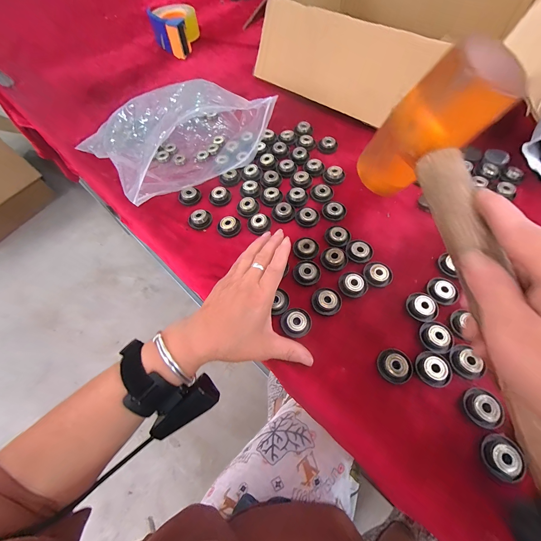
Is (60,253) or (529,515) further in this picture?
(60,253)

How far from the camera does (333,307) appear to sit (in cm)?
29.3

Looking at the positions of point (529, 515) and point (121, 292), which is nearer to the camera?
point (529, 515)

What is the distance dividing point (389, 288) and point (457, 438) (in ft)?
0.492

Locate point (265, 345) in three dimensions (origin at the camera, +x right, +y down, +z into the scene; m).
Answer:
(-0.005, 0.075, 0.256)

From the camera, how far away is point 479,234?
166 millimetres

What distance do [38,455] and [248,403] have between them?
822mm

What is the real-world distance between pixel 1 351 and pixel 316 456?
1582mm

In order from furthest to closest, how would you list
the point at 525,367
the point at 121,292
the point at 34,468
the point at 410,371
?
the point at 121,292 → the point at 410,371 → the point at 34,468 → the point at 525,367

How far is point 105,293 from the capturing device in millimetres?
1144

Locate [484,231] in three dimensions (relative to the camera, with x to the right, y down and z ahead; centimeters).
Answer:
(13.6, -2.5, 16.4)

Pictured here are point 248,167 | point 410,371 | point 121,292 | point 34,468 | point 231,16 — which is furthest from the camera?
point 121,292

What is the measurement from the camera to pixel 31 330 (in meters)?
1.191

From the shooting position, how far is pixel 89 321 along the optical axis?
1135mm

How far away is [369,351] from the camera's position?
0.272 m

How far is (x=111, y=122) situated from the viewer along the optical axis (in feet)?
1.360

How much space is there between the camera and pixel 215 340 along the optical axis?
0.799ft

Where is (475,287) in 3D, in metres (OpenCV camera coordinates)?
(0.125, 0.010, 0.157)

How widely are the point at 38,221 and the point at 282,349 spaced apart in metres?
1.702

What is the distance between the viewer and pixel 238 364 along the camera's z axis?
0.970 m

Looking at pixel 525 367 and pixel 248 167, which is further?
pixel 248 167

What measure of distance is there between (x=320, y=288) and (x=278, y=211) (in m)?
0.123

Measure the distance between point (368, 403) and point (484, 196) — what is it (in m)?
0.201
